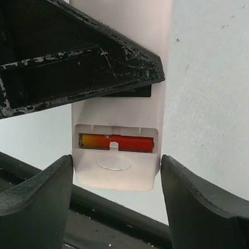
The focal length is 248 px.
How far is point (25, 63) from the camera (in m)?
0.118
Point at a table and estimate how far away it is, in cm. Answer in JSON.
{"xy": [229, 75], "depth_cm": 31.7}
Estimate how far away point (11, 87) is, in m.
0.121
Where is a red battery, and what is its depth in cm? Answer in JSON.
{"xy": [125, 143], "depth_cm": 14.2}
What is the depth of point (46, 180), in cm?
10.2
